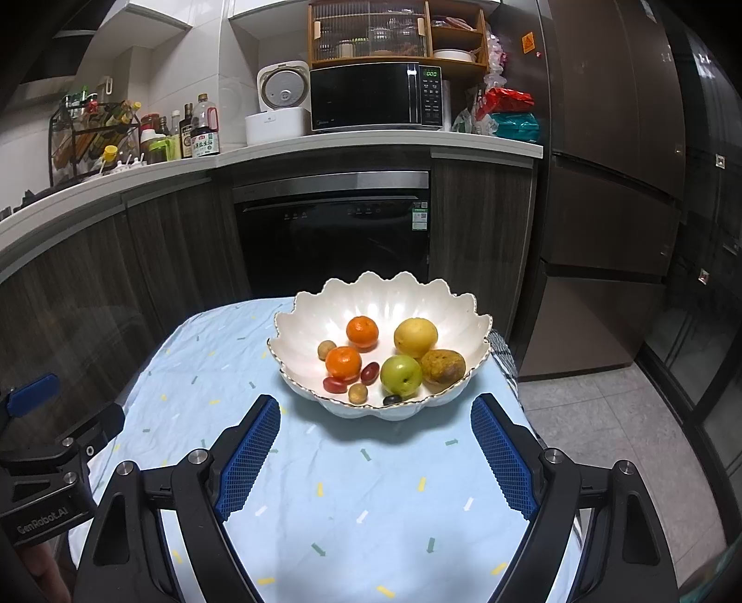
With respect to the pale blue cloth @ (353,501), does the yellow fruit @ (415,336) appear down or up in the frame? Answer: up
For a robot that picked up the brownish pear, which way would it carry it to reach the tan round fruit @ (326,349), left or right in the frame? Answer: left
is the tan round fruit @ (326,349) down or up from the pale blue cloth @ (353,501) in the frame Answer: up
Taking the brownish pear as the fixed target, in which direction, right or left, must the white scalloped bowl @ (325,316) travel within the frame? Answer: right
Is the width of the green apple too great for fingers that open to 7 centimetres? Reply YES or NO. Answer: NO
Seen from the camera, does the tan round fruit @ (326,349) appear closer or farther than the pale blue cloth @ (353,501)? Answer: farther
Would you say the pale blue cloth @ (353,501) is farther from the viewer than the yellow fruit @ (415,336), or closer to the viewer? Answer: closer
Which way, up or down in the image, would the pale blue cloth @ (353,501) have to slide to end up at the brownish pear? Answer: up
